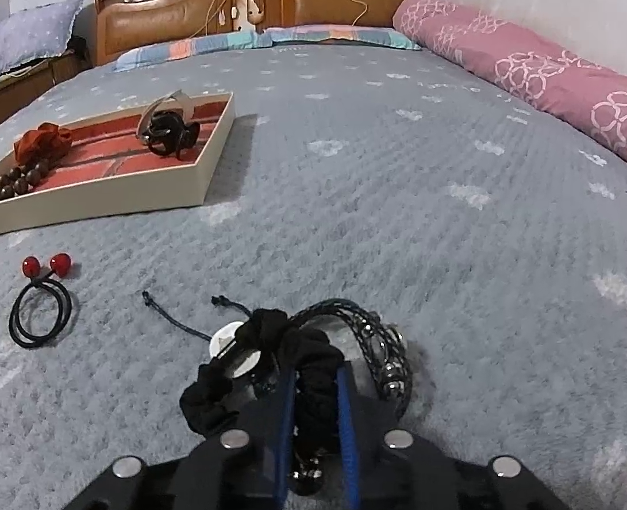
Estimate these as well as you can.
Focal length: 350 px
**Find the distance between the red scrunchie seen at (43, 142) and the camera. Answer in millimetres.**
Approx. 334 millimetres

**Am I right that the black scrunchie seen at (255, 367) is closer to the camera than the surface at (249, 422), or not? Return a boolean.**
False

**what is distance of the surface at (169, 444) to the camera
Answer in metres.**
Approx. 0.118 metres

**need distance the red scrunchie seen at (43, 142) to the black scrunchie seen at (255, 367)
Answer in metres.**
Approx. 0.424 metres

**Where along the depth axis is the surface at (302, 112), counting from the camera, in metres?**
Approx. 0.441 metres

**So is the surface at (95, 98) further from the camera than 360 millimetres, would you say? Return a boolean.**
True

